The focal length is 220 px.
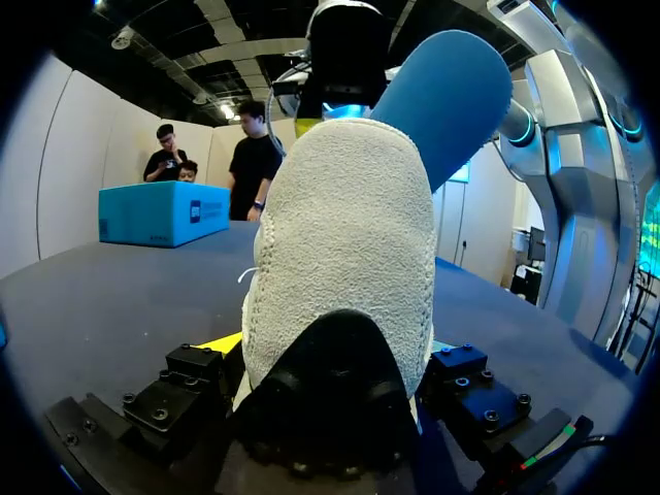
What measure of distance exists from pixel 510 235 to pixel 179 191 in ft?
10.357

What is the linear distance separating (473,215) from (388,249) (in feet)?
8.785

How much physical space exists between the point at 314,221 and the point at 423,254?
1.76 inches

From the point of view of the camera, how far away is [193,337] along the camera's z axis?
13.4 centimetres

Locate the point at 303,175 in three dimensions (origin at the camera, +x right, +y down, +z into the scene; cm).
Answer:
(-1.0, -3.1, 8.3)

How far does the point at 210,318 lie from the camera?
0.547 ft

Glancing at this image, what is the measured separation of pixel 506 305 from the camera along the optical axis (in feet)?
0.761

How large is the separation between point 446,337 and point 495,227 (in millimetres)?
2766

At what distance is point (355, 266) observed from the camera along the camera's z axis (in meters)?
0.075

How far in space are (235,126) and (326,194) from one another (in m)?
2.988

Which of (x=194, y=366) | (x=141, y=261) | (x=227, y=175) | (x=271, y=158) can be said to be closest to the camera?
(x=194, y=366)

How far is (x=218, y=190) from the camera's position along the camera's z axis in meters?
0.592

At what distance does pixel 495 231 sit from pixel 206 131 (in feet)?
12.881

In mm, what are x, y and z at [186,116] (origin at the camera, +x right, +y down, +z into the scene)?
(-3360, -3236, 3579)

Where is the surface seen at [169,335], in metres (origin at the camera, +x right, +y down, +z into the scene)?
(-0.123, 0.064, 0.127)

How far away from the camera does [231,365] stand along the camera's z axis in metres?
0.086

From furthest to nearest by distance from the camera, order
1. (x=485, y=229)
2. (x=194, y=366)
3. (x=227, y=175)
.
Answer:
(x=227, y=175) → (x=485, y=229) → (x=194, y=366)

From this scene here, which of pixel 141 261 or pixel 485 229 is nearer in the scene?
pixel 141 261

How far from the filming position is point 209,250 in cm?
40.0

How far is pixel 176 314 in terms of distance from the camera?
0.522ft

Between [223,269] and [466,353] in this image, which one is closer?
[466,353]

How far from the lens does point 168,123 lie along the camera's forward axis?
1.727 m

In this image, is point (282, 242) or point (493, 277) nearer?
point (282, 242)
